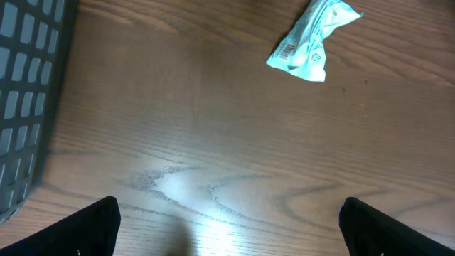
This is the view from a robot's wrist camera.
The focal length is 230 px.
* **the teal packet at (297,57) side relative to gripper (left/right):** Right.
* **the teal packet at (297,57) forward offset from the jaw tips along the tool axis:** 23 cm.
